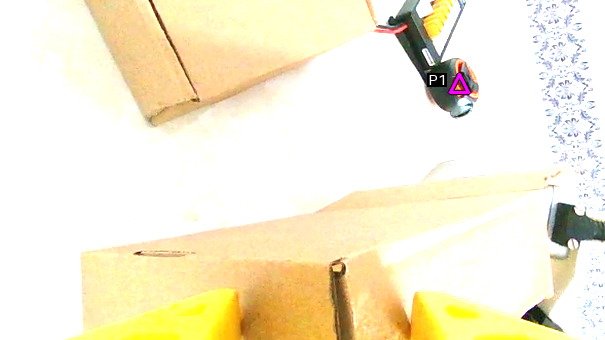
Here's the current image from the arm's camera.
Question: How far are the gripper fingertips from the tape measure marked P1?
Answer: around 361 mm

